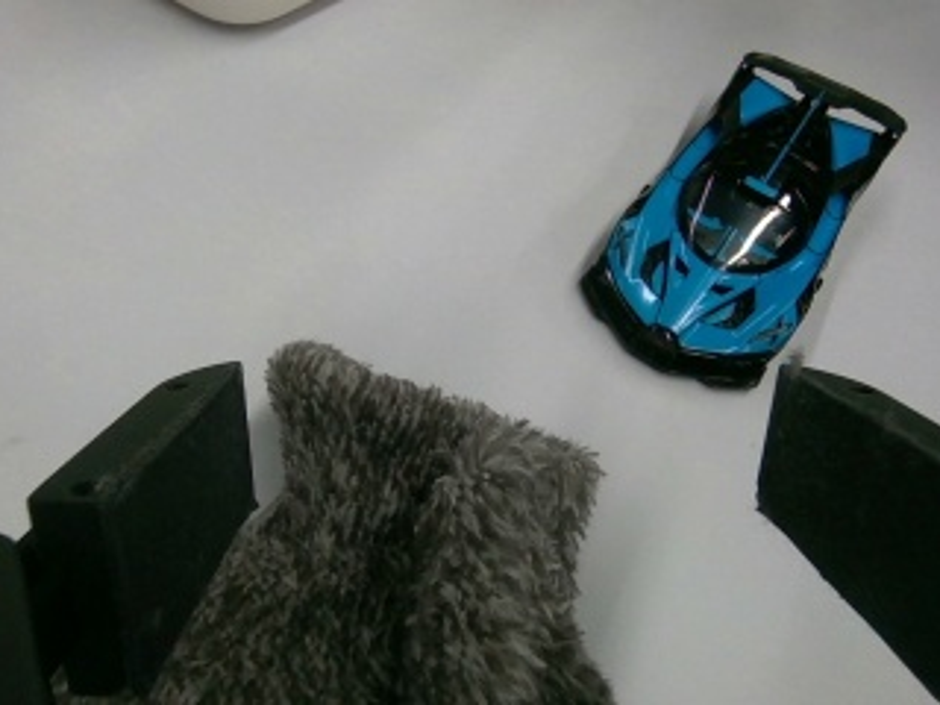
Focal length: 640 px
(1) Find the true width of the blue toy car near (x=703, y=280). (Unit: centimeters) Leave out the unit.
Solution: 6.3
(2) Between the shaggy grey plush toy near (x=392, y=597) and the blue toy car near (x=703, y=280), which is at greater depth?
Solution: blue toy car
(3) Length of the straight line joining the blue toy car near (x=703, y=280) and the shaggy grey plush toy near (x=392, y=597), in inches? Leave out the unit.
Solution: 5.7
